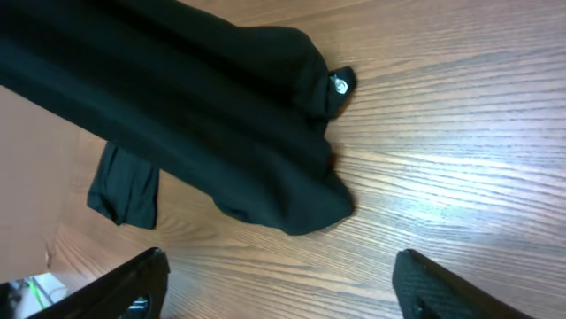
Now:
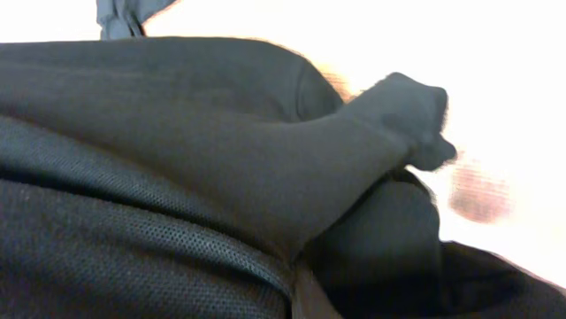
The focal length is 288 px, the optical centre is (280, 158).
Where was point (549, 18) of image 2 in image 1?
[478, 118]
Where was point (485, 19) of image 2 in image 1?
[433, 117]
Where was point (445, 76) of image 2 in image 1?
[409, 161]
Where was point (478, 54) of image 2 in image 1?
[433, 144]
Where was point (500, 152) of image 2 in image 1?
[465, 226]
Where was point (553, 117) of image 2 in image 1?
[500, 194]
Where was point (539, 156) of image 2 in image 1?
[497, 228]
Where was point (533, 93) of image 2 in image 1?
[480, 174]
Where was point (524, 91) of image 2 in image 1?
[473, 173]
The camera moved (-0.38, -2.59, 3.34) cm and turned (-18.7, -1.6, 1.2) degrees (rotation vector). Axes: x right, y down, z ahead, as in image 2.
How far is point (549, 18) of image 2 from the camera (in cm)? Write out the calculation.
In image 1: (478, 118)
Lens distortion: small
Corrected for the turn = (478, 118) rotated by (18.7, 1.6, -1.2) degrees = (511, 7)
Shift in x = 511 − 549 = -38 px
Pixels from centre = 511 − 280 = 231 px
Depth = (focal length × move right − pixels from centre × move ahead) ÷ shift = (288 × (-0.38) − 231 × 3.34) ÷ (-38) = (-109.44 − 771.54) ÷ (-38) = -880.98 ÷ (-38) = 23.2 cm
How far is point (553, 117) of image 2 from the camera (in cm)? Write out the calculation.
In image 1: (500, 194)
Lens distortion: small
Corrected for the turn = (500, 194) rotated by (18.7, 1.6, -1.2) degrees = (516, 94)
Shift in x = 516 − 553 = -37 px
Pixels from centre = 516 − 280 = 236 px
Depth = (focal length × move right − pixels from centre × move ahead) ÷ shift = (288 × (-0.38) − 236 × 3.34) ÷ (-37) = (-109.44 − 788.24) ÷ (-37) = -897.68 ÷ (-37) = 24.3 cm
